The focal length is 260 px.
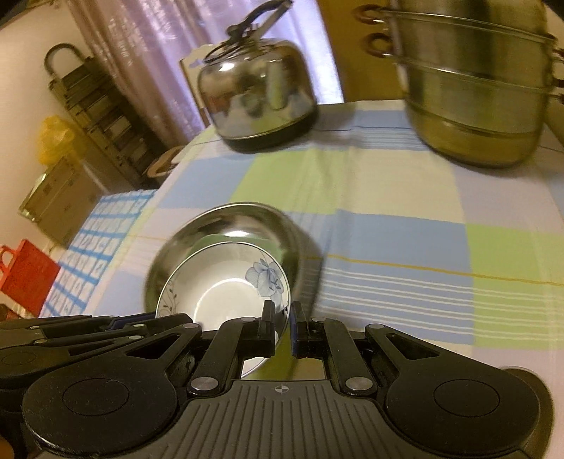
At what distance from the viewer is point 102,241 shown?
1.046 meters

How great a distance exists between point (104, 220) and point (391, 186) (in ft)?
4.499

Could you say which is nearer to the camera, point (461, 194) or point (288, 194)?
point (461, 194)

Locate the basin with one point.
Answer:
(243, 219)

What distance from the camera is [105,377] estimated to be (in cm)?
5.0

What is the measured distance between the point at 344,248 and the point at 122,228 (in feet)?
3.556

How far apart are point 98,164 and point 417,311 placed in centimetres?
213.7

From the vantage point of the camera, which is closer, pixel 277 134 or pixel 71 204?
pixel 277 134

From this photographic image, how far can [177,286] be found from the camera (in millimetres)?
178

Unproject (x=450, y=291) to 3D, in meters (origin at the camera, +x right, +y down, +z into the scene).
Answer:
(0.170, 0.046, 0.224)

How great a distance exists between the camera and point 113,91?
1.602 metres

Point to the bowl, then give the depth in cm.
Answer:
[225, 293], 17.9 cm

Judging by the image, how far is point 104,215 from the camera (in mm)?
1209

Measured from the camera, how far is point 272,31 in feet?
3.493

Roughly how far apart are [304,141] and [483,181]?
32.1 cm

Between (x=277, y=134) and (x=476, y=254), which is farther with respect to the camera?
(x=277, y=134)

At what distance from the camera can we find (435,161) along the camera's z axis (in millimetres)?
335

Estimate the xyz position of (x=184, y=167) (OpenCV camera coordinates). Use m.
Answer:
(-0.221, -0.175, 0.553)

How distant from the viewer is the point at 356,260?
11.16 inches
